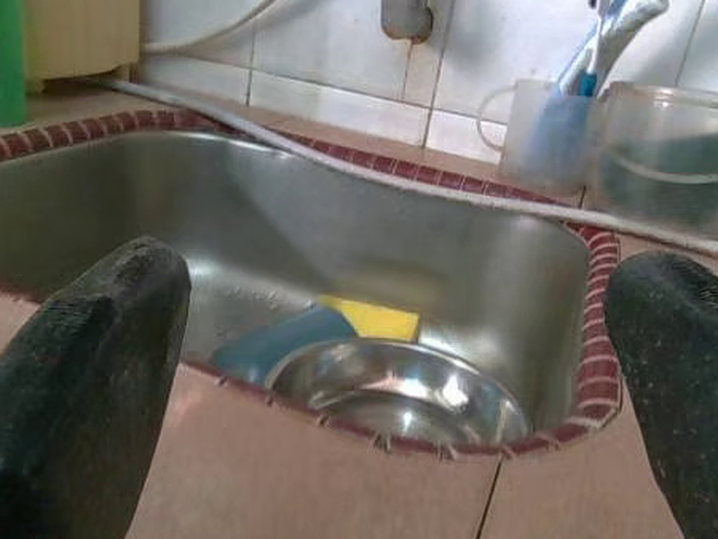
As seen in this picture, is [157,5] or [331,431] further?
[157,5]

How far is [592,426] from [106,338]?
7.90 inches

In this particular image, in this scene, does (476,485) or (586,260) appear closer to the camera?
(476,485)

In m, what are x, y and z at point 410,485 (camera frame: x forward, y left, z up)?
(0.186, -0.015, -0.061)

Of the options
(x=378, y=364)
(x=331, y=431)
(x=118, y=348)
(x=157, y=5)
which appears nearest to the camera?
(x=118, y=348)

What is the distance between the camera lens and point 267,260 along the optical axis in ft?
1.857

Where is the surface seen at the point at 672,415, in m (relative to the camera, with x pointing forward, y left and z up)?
(0.084, -0.040, -0.019)

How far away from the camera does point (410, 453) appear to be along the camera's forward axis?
0.199m

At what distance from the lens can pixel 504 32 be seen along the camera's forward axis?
520 millimetres

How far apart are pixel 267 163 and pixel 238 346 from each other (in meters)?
0.182

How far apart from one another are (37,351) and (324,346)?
0.334 m

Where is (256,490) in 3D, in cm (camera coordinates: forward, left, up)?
(17.5, 2.8, -6.0)

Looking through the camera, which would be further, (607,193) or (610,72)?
(610,72)

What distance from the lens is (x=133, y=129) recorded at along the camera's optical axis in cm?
52.2

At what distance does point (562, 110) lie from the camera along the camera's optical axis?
18.36 inches

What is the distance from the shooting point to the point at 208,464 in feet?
0.593

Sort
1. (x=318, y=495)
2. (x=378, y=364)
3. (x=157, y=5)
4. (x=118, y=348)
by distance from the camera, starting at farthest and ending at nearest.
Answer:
1. (x=157, y=5)
2. (x=378, y=364)
3. (x=318, y=495)
4. (x=118, y=348)

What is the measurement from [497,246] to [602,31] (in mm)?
165

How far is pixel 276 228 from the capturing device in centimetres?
55.4

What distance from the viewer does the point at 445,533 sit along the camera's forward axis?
172mm

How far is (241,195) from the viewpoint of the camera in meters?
0.554

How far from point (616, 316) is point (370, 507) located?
3.94 inches

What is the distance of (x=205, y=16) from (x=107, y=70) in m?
0.108
